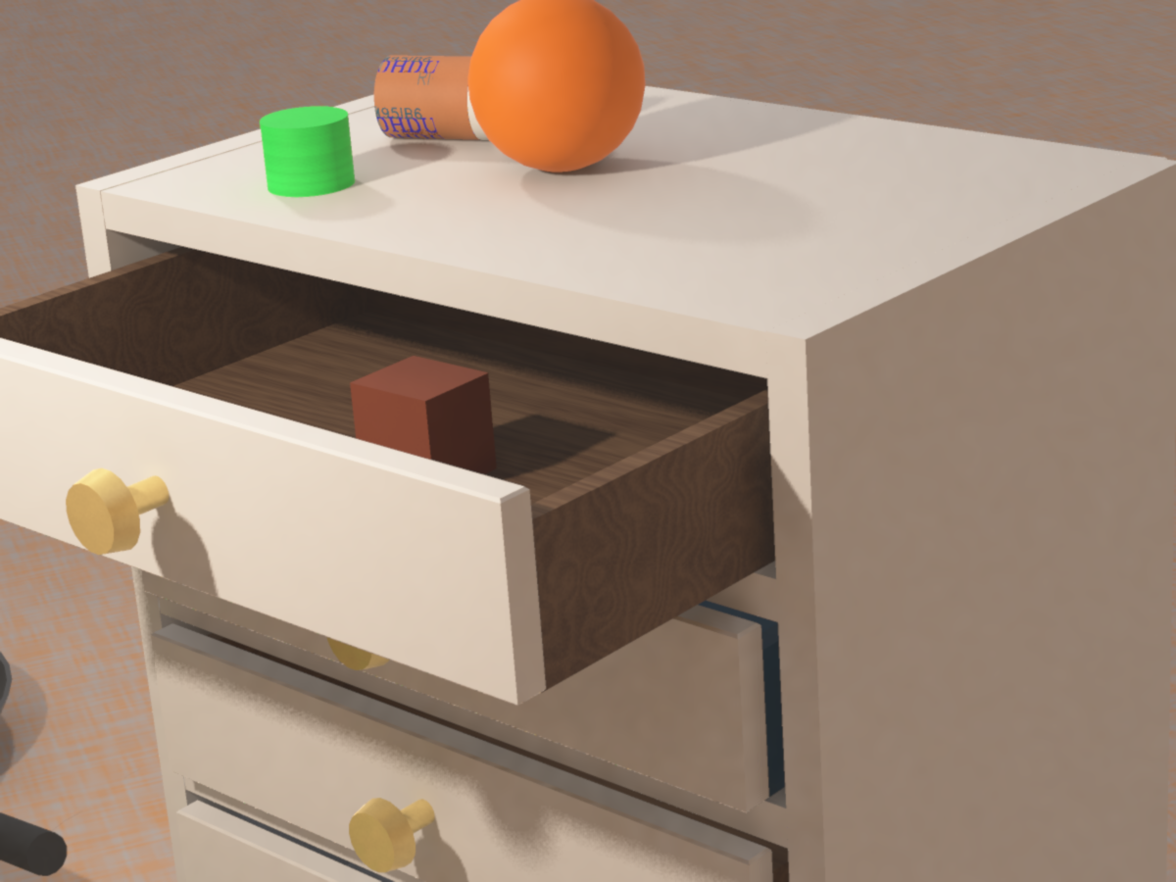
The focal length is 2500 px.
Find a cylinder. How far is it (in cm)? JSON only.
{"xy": [307, 151], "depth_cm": 93.3}
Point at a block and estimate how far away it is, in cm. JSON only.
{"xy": [427, 413], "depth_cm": 85.2}
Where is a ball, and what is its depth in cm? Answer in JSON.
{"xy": [557, 82], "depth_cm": 90.8}
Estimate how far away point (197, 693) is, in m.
1.01
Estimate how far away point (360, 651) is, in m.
0.88
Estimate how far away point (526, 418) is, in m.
0.93
